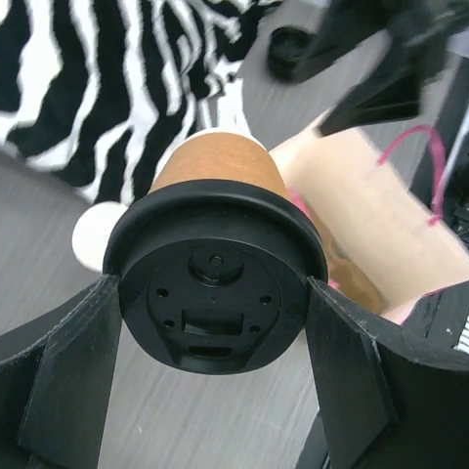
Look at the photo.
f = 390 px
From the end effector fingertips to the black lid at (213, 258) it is 1.5 centimeters.
